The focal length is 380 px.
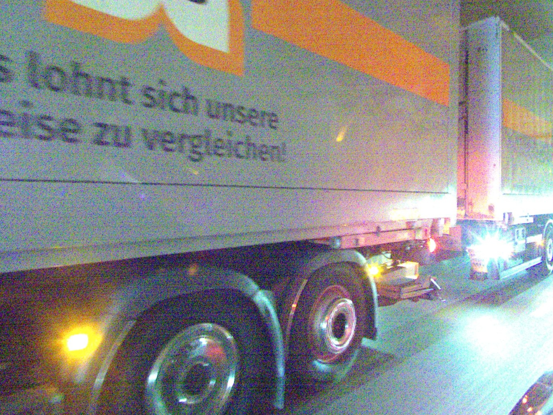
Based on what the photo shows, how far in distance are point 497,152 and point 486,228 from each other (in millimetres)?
1216

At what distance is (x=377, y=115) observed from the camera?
3251mm

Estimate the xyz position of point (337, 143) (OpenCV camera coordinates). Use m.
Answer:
(0.45, -0.46, 2.85)

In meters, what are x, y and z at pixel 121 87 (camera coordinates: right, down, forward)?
(-0.79, -0.59, 1.85)

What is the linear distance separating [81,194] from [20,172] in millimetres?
245

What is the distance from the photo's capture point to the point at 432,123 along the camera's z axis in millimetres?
3983

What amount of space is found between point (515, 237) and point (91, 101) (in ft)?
21.8

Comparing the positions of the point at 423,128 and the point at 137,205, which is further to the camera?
the point at 423,128

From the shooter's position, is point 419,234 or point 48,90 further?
point 419,234

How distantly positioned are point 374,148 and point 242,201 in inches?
59.4

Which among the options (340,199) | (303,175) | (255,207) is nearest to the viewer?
(255,207)

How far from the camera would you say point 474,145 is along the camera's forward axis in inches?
226

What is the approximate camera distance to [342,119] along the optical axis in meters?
2.88

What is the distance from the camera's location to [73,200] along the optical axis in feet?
4.71

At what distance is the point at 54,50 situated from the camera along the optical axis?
1.40 m

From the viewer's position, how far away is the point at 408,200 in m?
3.63

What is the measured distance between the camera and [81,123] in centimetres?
146

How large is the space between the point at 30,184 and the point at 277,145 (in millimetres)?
1329

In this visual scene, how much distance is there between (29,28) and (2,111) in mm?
322

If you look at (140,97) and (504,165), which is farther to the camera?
(504,165)

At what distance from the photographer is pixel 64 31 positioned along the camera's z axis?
138 cm

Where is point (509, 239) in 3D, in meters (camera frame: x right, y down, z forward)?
(3.68, 0.48, 6.36)

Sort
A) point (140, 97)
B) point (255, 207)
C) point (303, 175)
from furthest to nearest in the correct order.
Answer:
point (303, 175) → point (255, 207) → point (140, 97)
